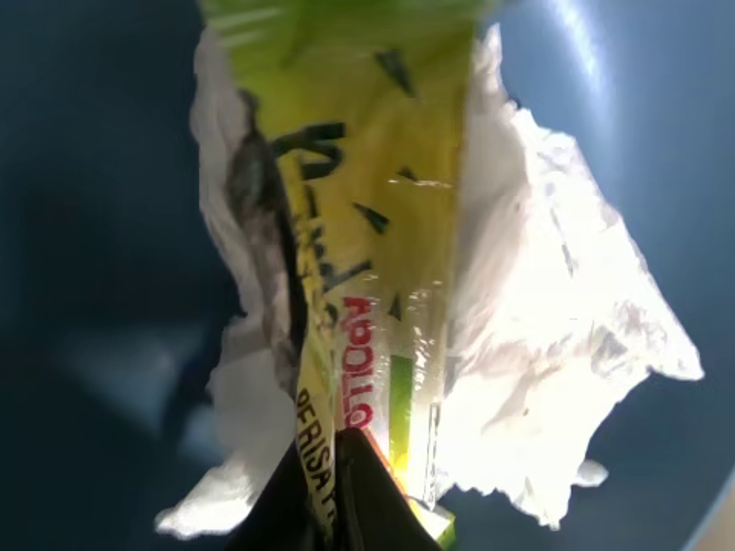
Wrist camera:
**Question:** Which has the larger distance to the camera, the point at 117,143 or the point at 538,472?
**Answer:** The point at 538,472

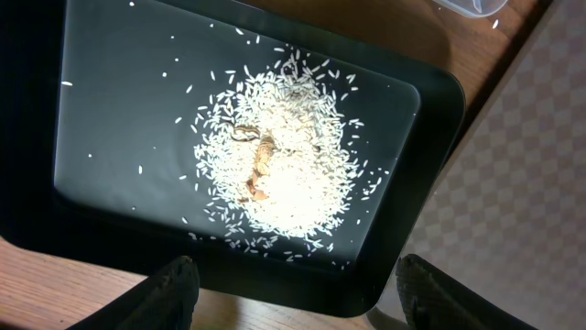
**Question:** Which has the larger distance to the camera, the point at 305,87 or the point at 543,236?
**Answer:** The point at 543,236

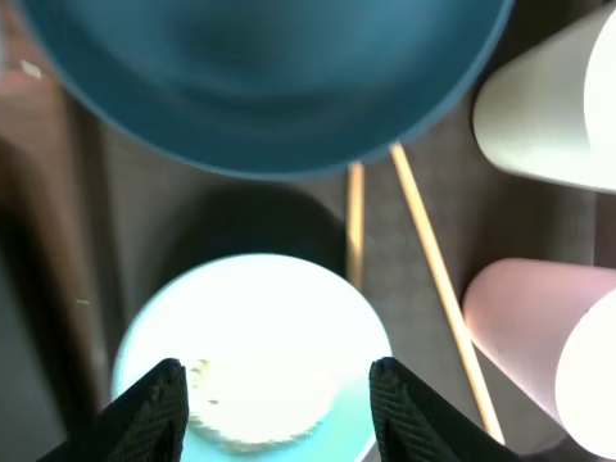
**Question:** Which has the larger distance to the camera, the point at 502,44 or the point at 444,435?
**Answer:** The point at 502,44

